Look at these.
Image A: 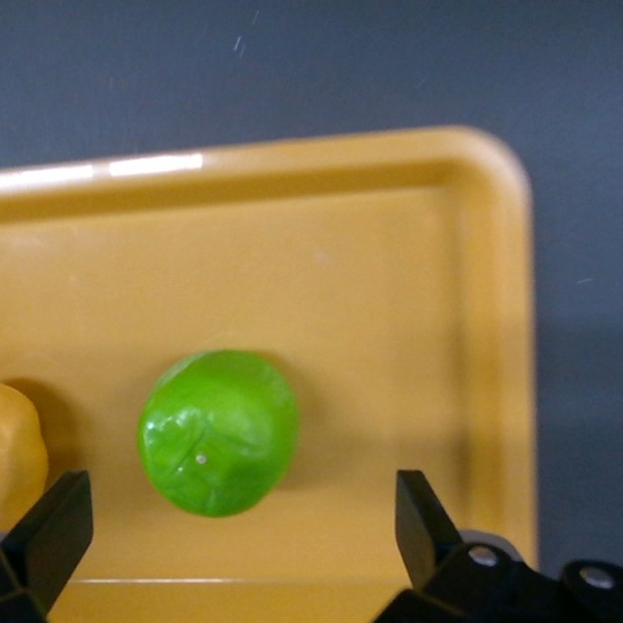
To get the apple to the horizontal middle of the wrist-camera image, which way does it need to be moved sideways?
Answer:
right
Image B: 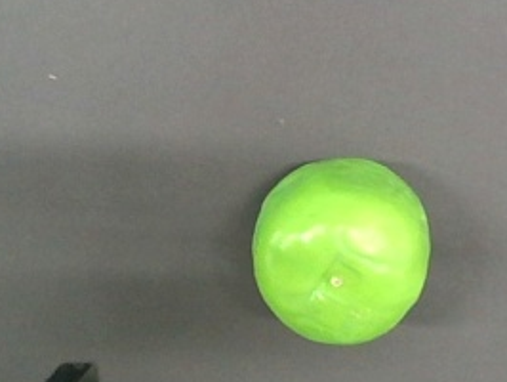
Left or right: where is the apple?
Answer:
right
